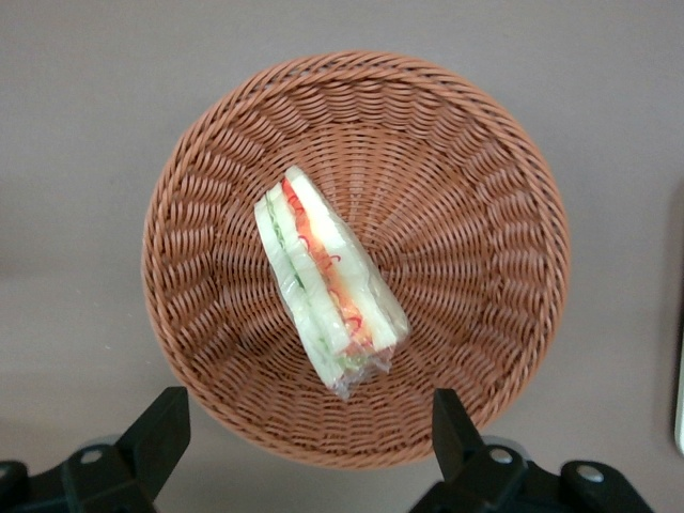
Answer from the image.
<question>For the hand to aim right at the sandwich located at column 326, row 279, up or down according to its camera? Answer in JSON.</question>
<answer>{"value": "up"}</answer>
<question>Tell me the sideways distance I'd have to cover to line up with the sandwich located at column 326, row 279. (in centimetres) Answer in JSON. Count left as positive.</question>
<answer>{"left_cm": -0.2}</answer>
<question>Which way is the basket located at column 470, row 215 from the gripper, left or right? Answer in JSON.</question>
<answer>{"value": "right"}</answer>
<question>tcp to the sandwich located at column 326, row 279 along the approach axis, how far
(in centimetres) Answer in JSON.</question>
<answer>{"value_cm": 7.8}</answer>
